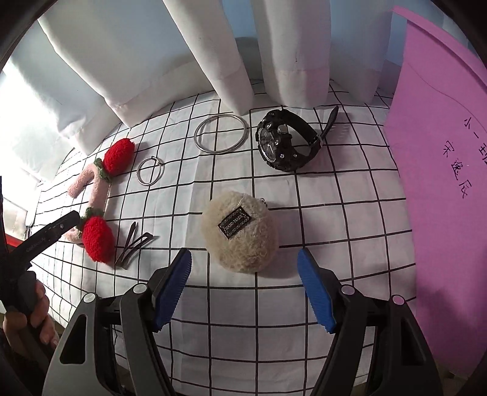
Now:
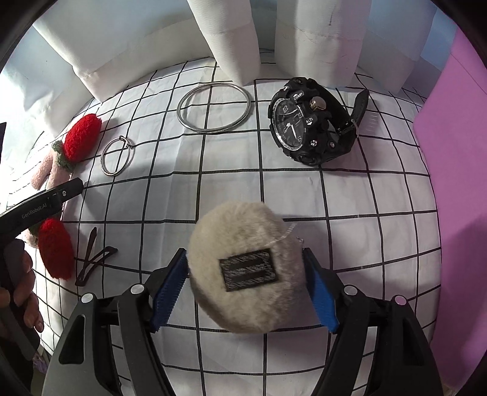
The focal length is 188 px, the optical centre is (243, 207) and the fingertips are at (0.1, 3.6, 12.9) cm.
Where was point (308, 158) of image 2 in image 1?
[281, 166]
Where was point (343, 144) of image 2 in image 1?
[311, 154]
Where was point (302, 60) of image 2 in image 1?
[283, 91]
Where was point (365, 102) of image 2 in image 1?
[332, 118]
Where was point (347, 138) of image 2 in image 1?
[315, 149]
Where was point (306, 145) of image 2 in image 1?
[277, 158]
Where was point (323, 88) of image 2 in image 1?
[295, 114]
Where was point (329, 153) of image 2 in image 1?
[294, 161]
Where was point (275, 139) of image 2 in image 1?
[262, 155]
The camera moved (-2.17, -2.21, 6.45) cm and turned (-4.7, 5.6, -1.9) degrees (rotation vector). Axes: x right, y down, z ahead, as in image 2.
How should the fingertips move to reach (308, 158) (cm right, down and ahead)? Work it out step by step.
In image 1: (281, 166)
Lens distortion: small
Without the rotation = (281, 166) rotated by (4.7, -5.6, 1.9) degrees = (264, 151)
Shift in x = 264 - 308 = -44 px
Pixels from centre = 264 - 243 = 21 px
Depth = (focal length * move right - pixels from centre * move ahead) / shift = (188 * (-2.17) - 21 * 6.45) / (-44) = (-407.96 - 135.45) / (-44) = -543.41 / (-44) = 12.4 cm
Right of the camera ~ 4.6 cm
Down from the camera ~ -3.4 cm
From the fingertips = (right, down, depth) - fingertips = (4.6, -3.4, 12.4) - (0.1, 3.6, 12.9) = (4.5, -7.0, -0.5) cm
Between the fingers? no
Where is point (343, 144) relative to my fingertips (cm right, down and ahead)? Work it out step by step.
In image 1: (311, 154)
Lens distortion: too large to triangulate
Depth ~ 12.4 cm
Right of the camera ~ 7.7 cm
Down from the camera ~ -4.8 cm
From the fingertips = (right, down, depth) - fingertips = (7.7, -4.8, 12.4) - (0.1, 3.6, 12.9) = (7.6, -8.4, -0.5) cm
Between the fingers? no
